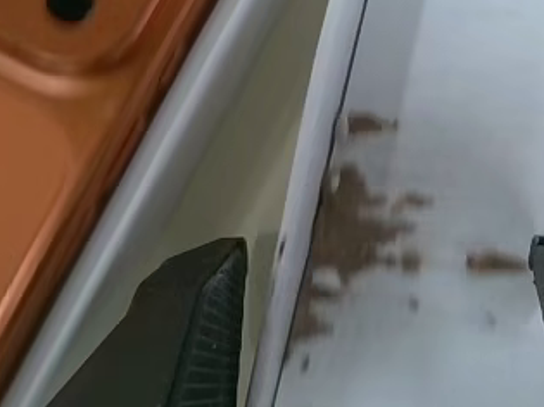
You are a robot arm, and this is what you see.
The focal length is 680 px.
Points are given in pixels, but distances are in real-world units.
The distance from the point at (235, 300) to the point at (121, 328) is 0.020 metres.
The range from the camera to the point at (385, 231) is 0.107 metres.
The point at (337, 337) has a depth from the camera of 0.106 metres.
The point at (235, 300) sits 0.088 metres from the camera.
